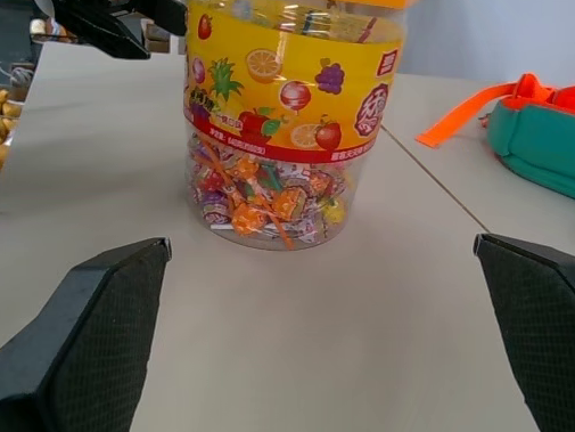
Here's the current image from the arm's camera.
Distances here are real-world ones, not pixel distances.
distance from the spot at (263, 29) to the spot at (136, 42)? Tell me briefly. That's roughly 6.6 inches.
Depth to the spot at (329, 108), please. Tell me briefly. I'd estimate 10.3 inches.
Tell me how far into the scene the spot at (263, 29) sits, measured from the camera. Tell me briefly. The depth is 9.2 inches.
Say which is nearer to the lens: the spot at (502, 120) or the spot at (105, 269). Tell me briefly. The closer one is the spot at (105, 269).
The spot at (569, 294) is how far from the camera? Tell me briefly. Maybe 2.7 inches.
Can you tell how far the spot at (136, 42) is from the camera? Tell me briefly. Around 14.1 inches.
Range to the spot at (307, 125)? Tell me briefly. It's 10.4 inches away.
